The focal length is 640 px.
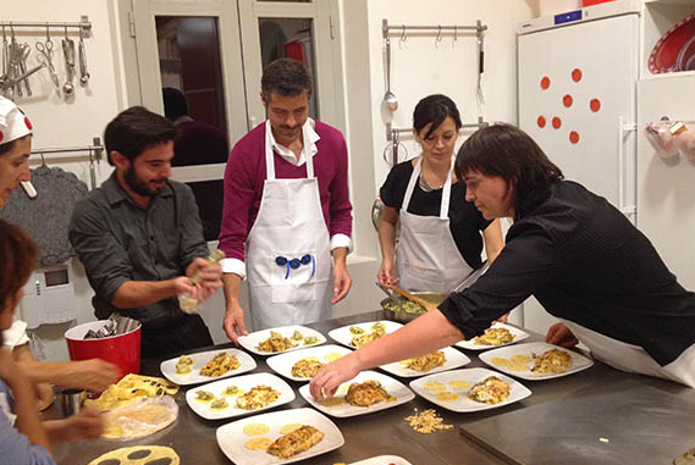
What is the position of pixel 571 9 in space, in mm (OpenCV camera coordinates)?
(1361, -1361, 3941)

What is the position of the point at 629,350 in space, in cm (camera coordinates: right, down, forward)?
(77, 32, 176)

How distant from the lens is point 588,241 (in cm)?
162

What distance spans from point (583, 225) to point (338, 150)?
133 cm

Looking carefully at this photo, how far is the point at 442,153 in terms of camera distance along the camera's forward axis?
8.62ft

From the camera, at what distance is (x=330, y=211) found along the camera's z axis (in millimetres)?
2835

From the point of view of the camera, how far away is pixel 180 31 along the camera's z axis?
11.7 feet

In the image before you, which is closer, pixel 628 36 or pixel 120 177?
pixel 120 177

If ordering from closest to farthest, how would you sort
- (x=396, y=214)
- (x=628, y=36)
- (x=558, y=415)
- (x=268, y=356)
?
(x=558, y=415)
(x=268, y=356)
(x=396, y=214)
(x=628, y=36)

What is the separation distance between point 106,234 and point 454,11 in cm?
282

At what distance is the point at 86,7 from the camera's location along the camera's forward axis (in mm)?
3154

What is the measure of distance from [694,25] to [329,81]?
2057mm

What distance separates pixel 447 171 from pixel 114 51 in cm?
188

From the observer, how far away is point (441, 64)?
13.4ft

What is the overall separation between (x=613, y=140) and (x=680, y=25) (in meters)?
0.68

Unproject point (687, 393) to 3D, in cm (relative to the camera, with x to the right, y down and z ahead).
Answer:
(87, 41, 165)

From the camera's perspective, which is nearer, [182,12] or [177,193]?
[177,193]

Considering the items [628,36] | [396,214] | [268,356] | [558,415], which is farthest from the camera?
[628,36]

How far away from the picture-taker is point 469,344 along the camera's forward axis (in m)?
2.07

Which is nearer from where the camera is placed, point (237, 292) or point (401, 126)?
point (237, 292)

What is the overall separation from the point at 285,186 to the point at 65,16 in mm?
1487

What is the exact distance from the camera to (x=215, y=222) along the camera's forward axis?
381 cm

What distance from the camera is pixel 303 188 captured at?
2.65 meters
